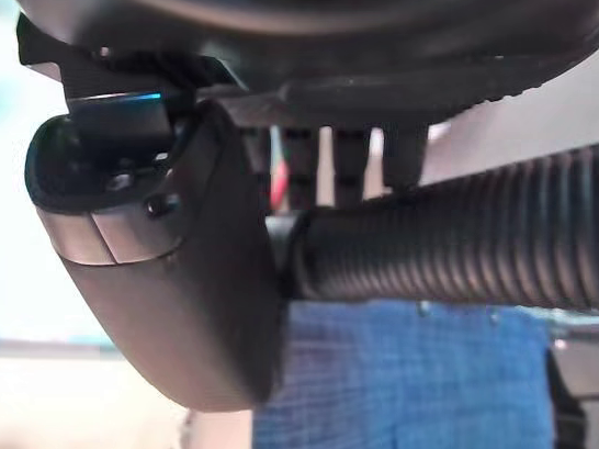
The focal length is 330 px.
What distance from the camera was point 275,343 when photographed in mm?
85

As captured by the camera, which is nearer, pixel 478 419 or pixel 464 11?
pixel 464 11

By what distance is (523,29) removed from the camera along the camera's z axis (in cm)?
4.7

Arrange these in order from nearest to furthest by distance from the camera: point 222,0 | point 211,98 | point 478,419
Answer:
point 222,0
point 211,98
point 478,419

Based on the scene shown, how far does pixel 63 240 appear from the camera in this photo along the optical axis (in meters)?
0.053

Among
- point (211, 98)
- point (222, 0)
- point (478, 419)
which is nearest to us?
point (222, 0)

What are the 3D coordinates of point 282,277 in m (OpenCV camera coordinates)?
(-0.005, 0.014, 0.090)

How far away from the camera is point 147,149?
5.5 centimetres

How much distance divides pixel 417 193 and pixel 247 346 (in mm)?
52

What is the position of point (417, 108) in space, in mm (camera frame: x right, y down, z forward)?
(23, -22, 64)

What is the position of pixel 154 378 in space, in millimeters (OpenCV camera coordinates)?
(-33, 35, 75)

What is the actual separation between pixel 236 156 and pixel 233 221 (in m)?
0.013

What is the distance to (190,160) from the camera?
0.178 ft

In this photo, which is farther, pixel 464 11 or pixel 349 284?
pixel 349 284

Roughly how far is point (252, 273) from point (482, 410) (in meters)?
0.229

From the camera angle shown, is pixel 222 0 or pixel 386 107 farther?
pixel 386 107

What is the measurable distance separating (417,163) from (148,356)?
0.110 m

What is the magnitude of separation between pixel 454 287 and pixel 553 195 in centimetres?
2.4

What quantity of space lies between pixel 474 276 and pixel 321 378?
0.107 m

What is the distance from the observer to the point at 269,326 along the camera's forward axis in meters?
0.081

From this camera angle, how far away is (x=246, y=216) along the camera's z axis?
6.8 cm

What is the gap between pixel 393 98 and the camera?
0.198 feet

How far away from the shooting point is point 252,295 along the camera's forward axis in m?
0.073
